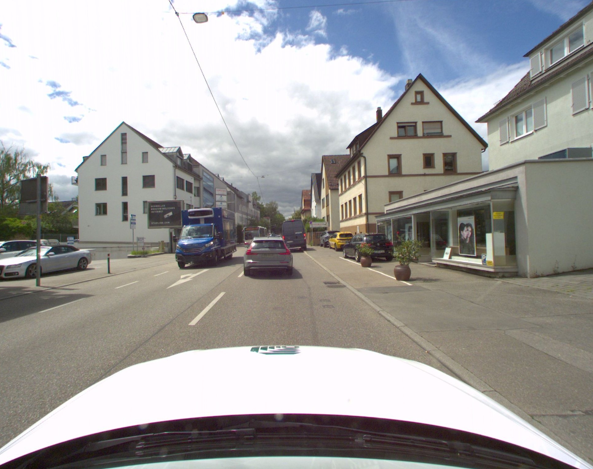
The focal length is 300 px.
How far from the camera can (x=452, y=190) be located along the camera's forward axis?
11.9 meters

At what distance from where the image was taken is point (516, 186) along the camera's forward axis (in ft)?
28.8

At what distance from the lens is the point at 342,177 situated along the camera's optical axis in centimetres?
3195

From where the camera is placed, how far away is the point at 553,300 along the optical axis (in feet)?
20.4

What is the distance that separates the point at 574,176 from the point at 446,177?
16.4m

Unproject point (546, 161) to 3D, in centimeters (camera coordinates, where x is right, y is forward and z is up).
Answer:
(657, 857, 193)

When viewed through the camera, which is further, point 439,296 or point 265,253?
point 265,253

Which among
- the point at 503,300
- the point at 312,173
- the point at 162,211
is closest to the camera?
the point at 503,300

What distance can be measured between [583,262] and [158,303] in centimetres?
1092

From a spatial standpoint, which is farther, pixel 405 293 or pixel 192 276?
pixel 192 276

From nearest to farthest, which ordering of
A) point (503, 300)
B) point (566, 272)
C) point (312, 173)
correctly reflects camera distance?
point (503, 300) → point (566, 272) → point (312, 173)

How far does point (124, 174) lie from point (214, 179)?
14.2 meters

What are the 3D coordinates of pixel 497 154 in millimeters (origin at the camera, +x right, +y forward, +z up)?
(11325, 18145, 4521)

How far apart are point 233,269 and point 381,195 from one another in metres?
14.8

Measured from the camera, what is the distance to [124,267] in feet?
51.2

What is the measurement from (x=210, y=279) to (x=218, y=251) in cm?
564

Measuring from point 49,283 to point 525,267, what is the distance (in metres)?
15.2

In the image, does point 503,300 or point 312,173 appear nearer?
point 503,300

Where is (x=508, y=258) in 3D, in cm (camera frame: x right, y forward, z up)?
(588, 897, -66)

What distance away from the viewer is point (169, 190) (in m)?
36.1

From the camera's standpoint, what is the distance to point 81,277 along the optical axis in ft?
38.9

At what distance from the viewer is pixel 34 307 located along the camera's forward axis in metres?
6.48

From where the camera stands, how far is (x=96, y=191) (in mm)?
36381
